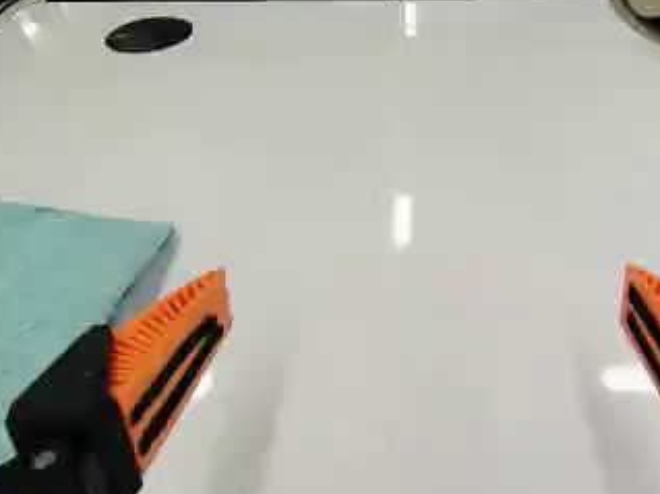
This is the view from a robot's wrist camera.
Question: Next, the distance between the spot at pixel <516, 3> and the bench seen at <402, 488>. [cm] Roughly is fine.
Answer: 54 cm

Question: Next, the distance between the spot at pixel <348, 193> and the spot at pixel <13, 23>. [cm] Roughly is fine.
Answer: 48 cm

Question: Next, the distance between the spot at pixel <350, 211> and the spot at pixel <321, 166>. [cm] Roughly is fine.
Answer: 5 cm

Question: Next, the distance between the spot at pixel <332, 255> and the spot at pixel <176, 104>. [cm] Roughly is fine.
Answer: 23 cm

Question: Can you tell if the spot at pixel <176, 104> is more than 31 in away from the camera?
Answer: no

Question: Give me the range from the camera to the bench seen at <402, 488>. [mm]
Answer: 211 mm

